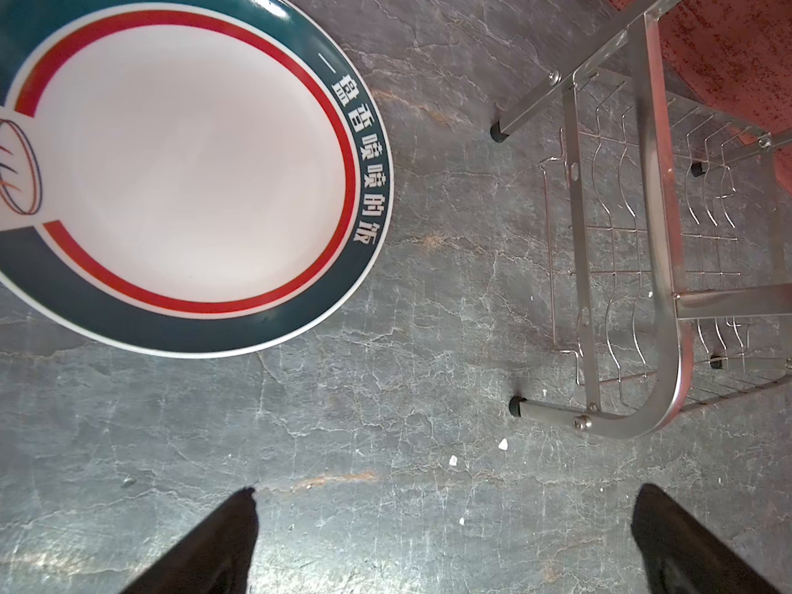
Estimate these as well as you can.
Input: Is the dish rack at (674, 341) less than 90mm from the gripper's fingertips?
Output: no
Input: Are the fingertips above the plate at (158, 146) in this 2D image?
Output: no
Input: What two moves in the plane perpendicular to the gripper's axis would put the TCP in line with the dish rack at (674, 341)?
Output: right by 119mm, down by 24mm
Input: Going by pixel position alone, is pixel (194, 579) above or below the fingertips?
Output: below
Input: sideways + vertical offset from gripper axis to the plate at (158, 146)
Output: left by 152mm, up by 61mm
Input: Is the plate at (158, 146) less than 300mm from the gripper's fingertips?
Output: yes
